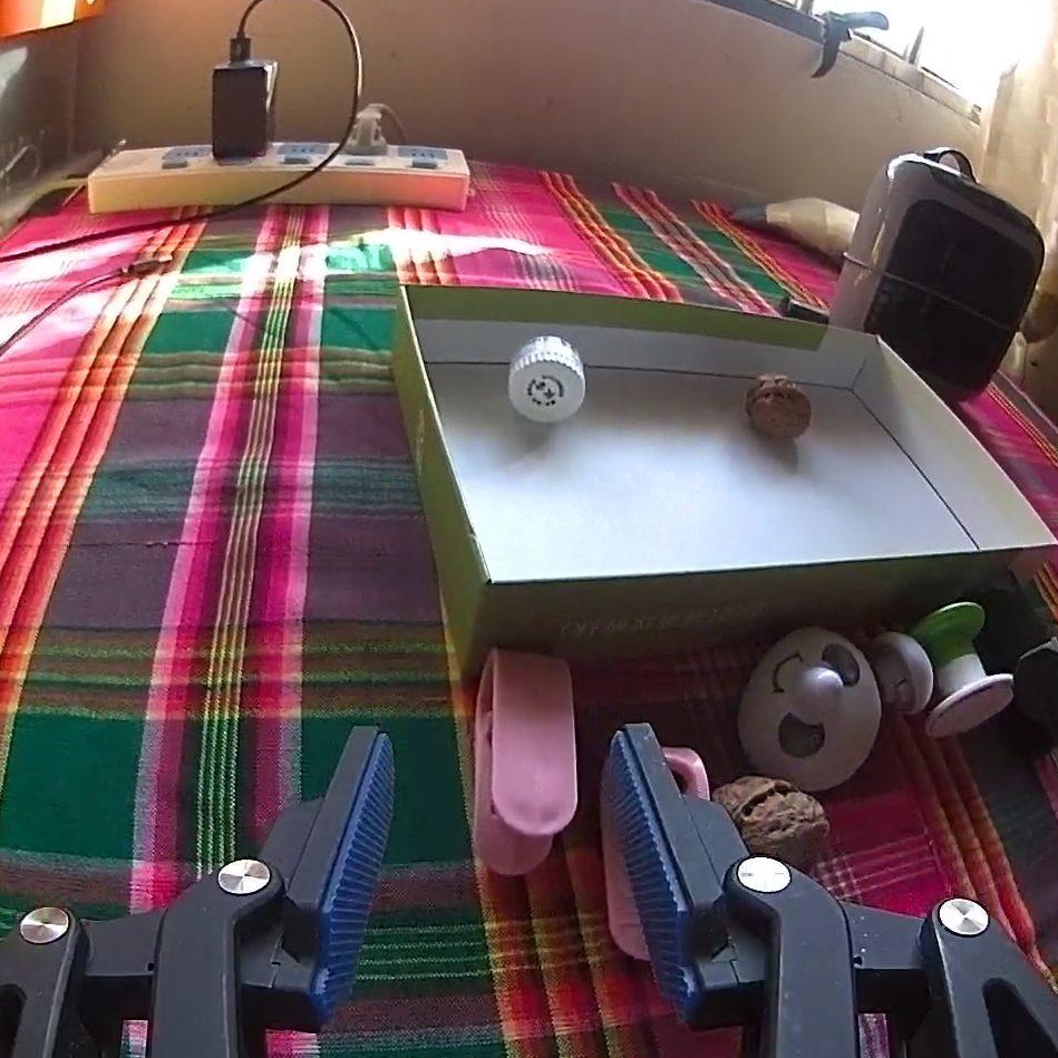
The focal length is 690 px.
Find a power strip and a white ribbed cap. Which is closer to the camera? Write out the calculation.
Power strip: pixel (279, 174), depth ≈ 36.2 cm
White ribbed cap: pixel (546, 380), depth ≈ 23.2 cm
Compare the depths: 23.2 < 36.2
Answer: white ribbed cap
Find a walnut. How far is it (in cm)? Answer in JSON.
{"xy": [779, 406], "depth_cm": 25.4}
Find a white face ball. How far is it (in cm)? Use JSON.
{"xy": [809, 710], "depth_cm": 15.7}
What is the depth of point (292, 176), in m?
0.365
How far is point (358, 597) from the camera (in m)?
0.182
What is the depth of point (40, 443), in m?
0.202
